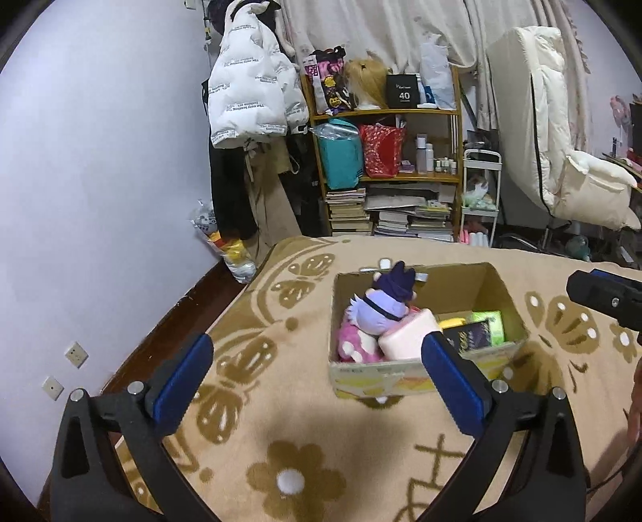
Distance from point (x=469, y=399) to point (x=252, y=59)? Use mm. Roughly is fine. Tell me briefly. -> approx 1067mm
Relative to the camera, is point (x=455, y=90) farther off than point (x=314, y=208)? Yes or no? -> no
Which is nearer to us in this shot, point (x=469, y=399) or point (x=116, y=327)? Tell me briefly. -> Should be point (x=469, y=399).
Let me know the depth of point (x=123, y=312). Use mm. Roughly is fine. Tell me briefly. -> It's about 818mm away.
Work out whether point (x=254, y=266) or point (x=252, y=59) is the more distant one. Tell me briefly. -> Point (x=254, y=266) lies farther out.
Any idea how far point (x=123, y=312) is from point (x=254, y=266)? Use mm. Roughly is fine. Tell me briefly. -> I get 722mm.
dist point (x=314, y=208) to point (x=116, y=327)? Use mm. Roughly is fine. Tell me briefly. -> Somewhere around 1140mm.
